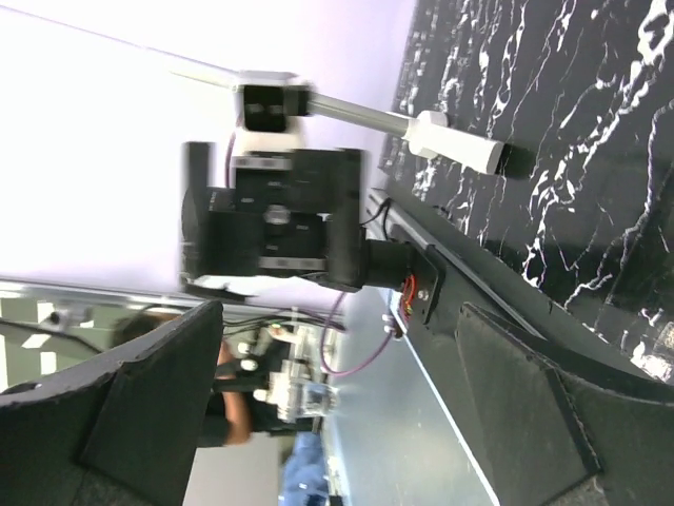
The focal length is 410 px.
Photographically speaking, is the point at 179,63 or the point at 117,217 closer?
the point at 179,63

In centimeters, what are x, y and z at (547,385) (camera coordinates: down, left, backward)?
(2.6, -4.2, -8.4)

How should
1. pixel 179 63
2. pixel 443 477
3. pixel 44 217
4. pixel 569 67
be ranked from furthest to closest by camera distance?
pixel 44 217 > pixel 179 63 > pixel 443 477 > pixel 569 67

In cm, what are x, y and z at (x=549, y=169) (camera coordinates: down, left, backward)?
(-6.8, -16.1, -31.8)

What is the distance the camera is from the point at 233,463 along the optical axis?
158.9 cm

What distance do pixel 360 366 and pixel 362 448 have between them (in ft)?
0.437

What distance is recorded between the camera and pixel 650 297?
0.224 m

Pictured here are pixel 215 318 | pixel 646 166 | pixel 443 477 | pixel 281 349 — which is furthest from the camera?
pixel 281 349

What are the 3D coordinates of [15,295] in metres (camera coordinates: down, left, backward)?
(0.075, 0.637, -0.796)

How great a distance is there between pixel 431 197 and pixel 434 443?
0.955 ft

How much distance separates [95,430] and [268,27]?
2.501 ft

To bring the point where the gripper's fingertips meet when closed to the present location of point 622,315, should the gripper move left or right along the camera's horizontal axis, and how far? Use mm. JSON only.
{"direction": "right", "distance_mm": 167}

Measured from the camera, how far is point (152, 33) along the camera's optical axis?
2.233ft

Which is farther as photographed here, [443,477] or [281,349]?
[281,349]

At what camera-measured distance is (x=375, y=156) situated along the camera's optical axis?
2.626ft

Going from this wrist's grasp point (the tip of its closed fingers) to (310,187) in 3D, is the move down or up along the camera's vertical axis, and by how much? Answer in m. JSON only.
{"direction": "up", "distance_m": 0.074}

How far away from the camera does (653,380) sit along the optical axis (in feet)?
0.710

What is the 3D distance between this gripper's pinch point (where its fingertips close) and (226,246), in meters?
0.190

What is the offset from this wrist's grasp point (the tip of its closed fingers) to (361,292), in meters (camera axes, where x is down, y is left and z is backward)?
(0.048, -0.041, -0.645)

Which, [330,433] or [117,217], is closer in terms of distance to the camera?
[117,217]

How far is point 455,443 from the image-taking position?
1.290ft

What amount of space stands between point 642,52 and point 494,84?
17.5cm

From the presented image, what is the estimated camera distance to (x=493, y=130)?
0.405 meters

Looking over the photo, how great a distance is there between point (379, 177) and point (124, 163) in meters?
0.473

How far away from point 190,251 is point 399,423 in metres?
0.396

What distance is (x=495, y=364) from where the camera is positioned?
11.3 centimetres

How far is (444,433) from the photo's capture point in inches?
16.36
